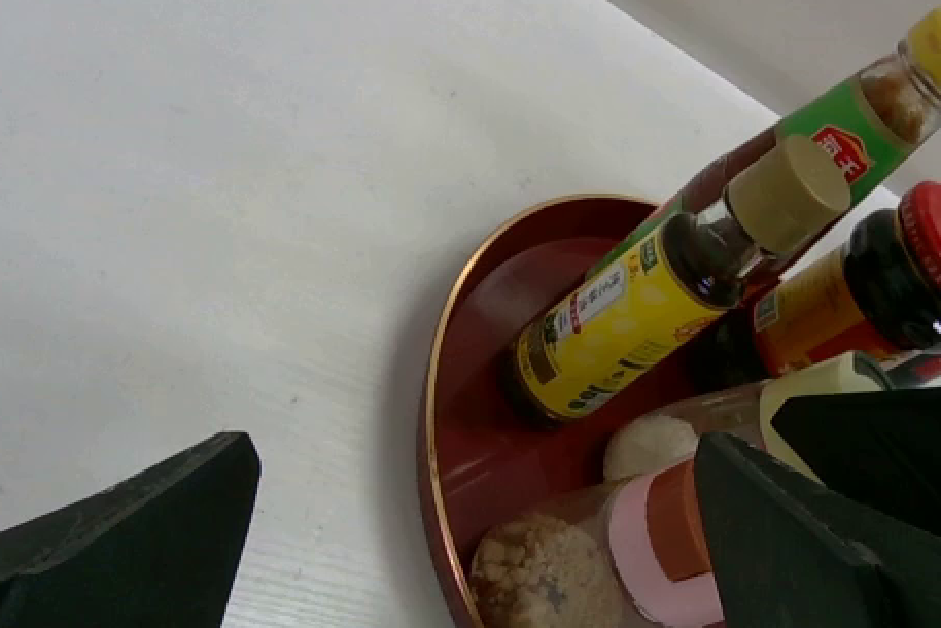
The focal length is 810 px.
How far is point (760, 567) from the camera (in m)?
0.11
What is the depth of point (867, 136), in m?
0.27
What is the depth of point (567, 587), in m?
0.25
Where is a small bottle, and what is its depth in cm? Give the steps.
Position in the image: (688, 268)
Opposite edges: (639, 236), (705, 326)
Size in the image = sqrt((705 - 639)^2 + (326 - 236)^2) = 112 px
Physical size ≈ 3.8 cm
Depth = focal length * physical size / size in the image = 810 * 3.8 / 112 = 27.5 cm
